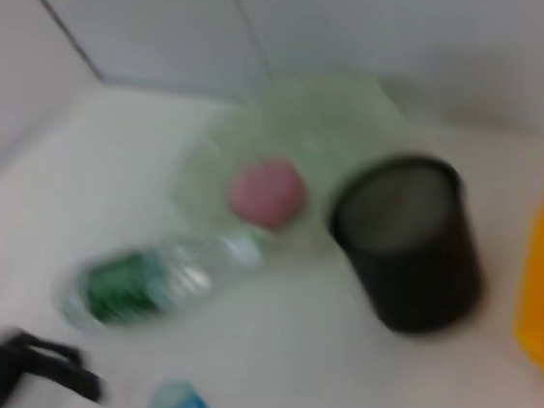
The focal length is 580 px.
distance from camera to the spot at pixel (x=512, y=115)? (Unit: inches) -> Roughly 19.0 in from the viewpoint.
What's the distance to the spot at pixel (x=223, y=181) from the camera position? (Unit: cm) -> Somewhere near 58.7 cm.
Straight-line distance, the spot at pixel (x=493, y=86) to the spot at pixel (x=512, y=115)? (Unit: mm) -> Around 31 mm.
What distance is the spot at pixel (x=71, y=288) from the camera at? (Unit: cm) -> I'd say 53.0 cm.
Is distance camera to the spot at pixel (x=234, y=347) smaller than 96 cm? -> yep
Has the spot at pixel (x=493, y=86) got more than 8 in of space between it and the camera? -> yep
